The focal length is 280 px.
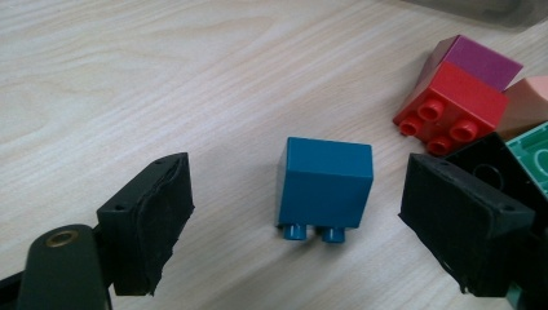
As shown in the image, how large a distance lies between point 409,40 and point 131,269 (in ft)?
0.592

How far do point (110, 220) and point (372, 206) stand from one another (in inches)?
4.17

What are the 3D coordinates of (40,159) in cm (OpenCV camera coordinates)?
(-10.3, 0.2, 12.2)

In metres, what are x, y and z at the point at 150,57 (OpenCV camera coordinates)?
(-0.064, -0.051, 0.146)

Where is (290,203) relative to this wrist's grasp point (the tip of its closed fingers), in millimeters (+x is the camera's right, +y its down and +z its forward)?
(-3, 11, -8)

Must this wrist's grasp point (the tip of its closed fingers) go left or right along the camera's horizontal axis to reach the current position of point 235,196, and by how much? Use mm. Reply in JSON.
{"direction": "left", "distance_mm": 26}

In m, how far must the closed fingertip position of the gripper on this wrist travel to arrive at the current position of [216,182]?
0.038

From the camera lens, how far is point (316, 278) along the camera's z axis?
0.116 meters

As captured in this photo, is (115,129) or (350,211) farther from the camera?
(115,129)

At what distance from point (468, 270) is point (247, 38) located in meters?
0.143

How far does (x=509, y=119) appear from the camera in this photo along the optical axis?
0.136 m

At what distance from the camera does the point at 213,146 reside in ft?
0.433

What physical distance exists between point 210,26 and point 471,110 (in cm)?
13.5

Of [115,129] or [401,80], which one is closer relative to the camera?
[115,129]

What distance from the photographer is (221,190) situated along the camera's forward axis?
0.125 meters

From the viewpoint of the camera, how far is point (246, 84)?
0.477 ft

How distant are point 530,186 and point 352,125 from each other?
0.077 metres

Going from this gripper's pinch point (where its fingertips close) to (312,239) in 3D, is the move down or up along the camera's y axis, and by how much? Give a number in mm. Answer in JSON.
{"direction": "down", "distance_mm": 29}

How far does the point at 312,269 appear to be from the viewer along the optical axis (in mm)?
117

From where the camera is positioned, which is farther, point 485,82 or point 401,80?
point 401,80

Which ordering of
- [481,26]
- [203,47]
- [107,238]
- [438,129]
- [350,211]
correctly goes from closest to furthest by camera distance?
[107,238], [350,211], [438,129], [203,47], [481,26]

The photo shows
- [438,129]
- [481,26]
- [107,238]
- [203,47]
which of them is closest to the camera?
[107,238]

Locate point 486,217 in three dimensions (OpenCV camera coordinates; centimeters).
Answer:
(4.8, 1.4, 6.2)

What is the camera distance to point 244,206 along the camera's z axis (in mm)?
123

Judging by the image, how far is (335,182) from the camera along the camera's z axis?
0.102m

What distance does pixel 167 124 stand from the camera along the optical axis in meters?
0.134
